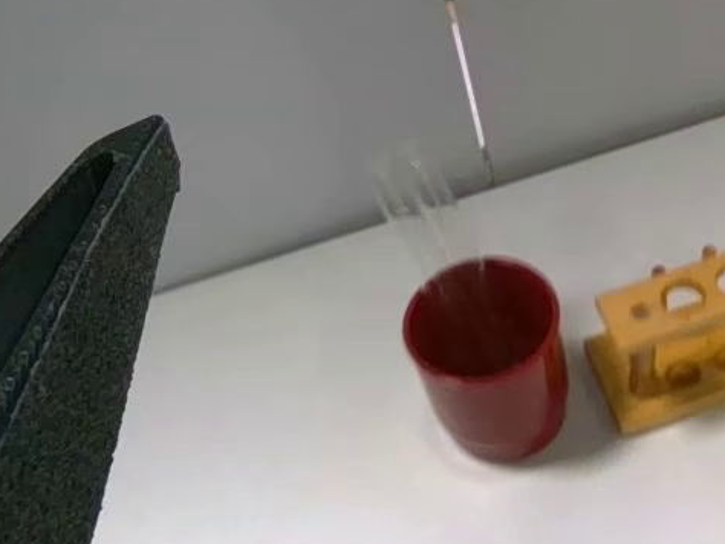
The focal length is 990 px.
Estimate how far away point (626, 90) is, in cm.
68.0
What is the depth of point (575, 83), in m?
0.665
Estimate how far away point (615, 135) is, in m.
0.706
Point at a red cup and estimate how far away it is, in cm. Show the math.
Position in the image: (484, 312)
Edge pixels: (455, 264), (538, 451)
Size in pixels = √((538 − 455)² + (451 − 264)²) = 205 px
Real size ≈ 11.2 cm
Depth = focal length × real size / size in pixels = 990 × 11.2 / 205 = 54.1 cm
